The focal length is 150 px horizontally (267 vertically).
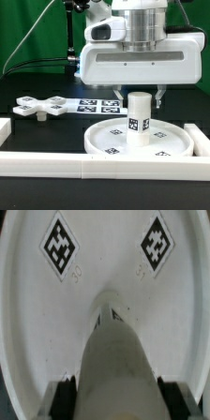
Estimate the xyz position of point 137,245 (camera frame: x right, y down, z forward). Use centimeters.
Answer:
(2.9, -3.5, 13.9)

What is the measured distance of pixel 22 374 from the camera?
148 mm

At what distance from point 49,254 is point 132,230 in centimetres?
7.7

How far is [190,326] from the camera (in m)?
0.152

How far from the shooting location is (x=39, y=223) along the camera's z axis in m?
0.131

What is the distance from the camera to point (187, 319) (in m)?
0.151

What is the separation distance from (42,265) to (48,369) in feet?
0.191

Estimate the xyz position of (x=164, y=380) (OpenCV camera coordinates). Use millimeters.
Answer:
(63, 41, 160)

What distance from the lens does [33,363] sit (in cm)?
14.9

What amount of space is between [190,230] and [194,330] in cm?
5.6

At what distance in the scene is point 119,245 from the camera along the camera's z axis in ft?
0.453

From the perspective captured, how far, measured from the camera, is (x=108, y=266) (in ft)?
0.460

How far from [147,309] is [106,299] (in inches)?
1.66

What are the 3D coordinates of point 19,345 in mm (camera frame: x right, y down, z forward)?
(-85, 18, 145)

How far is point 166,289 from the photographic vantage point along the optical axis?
14.6 centimetres

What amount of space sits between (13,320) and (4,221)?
51 millimetres

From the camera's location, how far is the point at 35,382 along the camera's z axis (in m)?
0.152

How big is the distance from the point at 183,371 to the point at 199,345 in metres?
0.022
